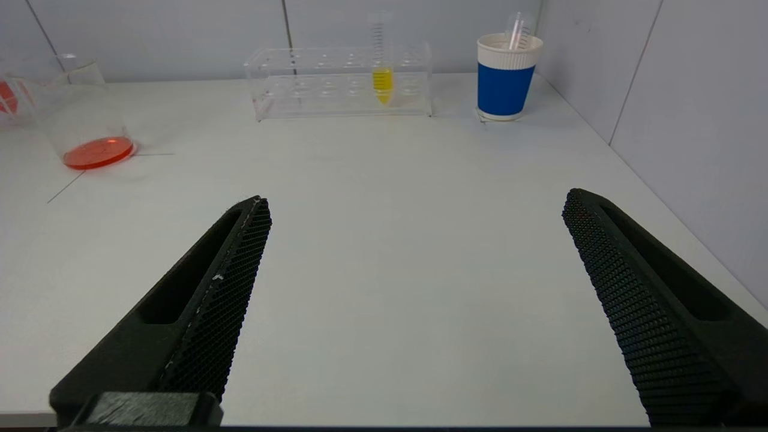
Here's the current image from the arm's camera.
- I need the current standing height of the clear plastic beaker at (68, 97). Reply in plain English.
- Its top is 100 mm up.
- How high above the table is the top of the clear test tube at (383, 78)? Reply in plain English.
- Its top is 86 mm up.
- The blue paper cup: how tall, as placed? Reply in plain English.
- It's 88 mm tall.
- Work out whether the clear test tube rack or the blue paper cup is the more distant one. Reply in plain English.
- The clear test tube rack, by depth.
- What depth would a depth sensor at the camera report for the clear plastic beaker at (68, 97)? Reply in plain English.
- It's about 389 mm away.
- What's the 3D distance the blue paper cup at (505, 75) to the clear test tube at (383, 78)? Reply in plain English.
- It comes to 151 mm.
